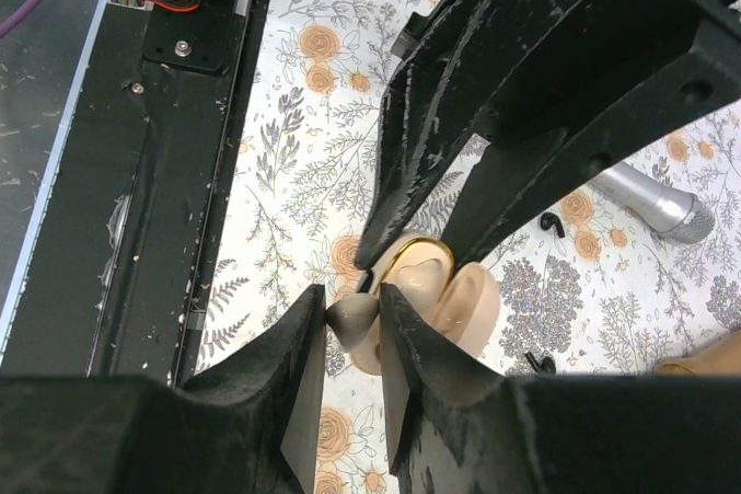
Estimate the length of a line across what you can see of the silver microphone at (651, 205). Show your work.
Real size: about 3.9 cm
Opposite edges: (644, 221), (661, 184)
Size in pixels = sqrt((661 - 644)^2 + (221 - 184)^2) = 41 px
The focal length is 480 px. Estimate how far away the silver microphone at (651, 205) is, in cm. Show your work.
Distance from the camera = focal length * real size / size in pixels = 480 * 3.9 / 41 = 45.7 cm
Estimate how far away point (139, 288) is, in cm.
37.3
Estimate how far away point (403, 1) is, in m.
0.50
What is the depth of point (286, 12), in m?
0.47
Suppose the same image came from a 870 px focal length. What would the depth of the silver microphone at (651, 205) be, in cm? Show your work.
Distance from the camera = focal length * real size / size in pixels = 870 * 3.9 / 41 = 82.8 cm
